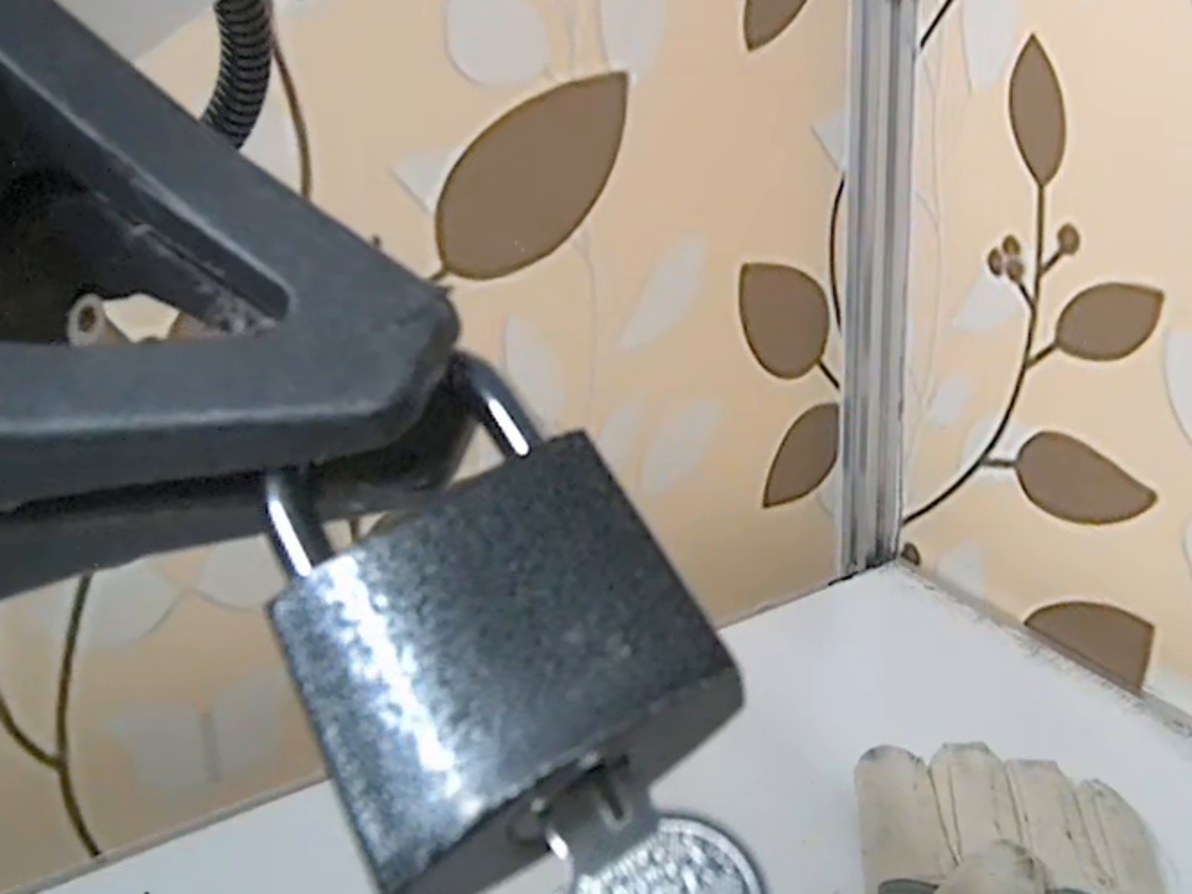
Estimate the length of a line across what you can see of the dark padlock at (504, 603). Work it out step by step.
Actual size: about 3.1 cm
Endpoints: (313, 723), (640, 519)
Apparent size = sqrt((640 - 313)^2 + (723 - 519)^2) = 385 px
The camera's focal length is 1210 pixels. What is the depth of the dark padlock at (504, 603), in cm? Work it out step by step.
Depth = focal length * actual size / apparent size = 1210 * 3.1 / 385 = 9.7 cm
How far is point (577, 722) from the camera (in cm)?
9.4
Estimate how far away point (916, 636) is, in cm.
78.0
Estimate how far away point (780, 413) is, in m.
0.874
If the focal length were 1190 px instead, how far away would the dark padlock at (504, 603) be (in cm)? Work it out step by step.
Depth = focal length * actual size / apparent size = 1190 * 3.1 / 385 = 9.6 cm
